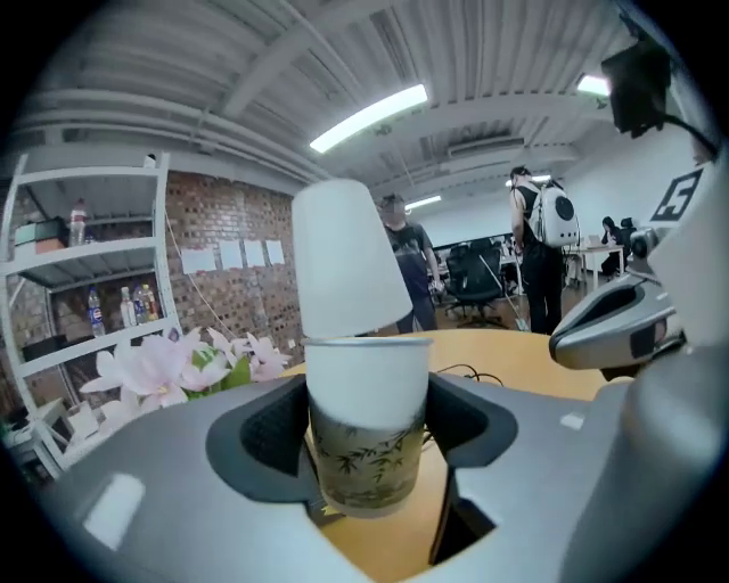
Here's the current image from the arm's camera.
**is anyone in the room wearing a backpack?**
yes, a white one

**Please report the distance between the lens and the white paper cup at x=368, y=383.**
7.0 cm

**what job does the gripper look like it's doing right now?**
handling or stacking paper cups

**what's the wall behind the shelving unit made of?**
It looks like brick.

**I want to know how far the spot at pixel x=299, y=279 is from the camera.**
19.5 cm

